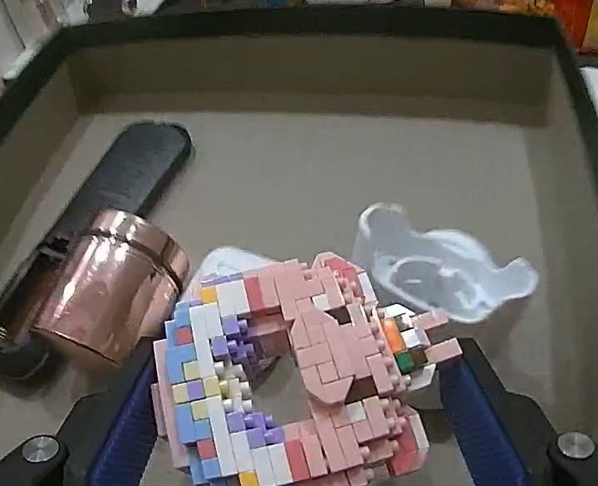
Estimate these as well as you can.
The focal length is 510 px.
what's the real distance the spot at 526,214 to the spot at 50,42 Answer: 27.2 centimetres.
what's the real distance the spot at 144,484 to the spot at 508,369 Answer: 13.6 centimetres.
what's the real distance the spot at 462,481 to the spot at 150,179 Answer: 18.7 centimetres.
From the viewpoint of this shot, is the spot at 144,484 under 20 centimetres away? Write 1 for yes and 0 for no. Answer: 1
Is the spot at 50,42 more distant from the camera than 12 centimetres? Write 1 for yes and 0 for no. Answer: 1
